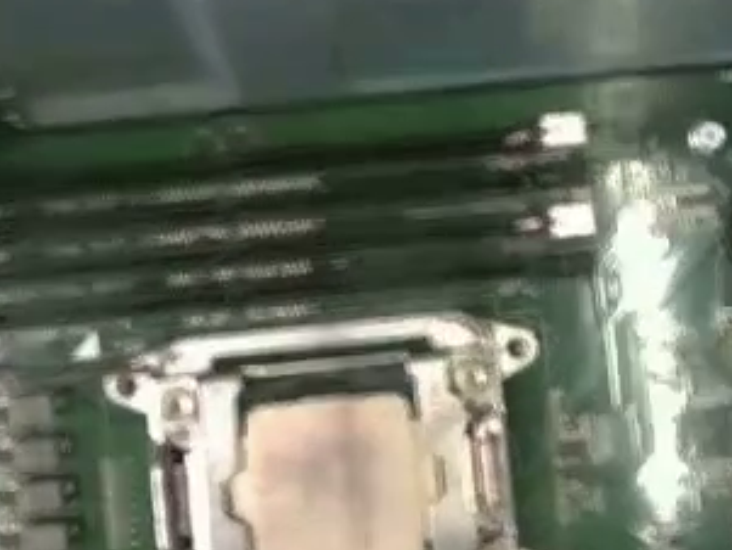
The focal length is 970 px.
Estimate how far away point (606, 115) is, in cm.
23.5
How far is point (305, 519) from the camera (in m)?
0.224
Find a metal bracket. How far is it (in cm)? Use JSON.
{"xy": [186, 492], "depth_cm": 22.8}
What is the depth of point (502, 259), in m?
0.232
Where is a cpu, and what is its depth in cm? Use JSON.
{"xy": [327, 487], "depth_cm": 22.4}
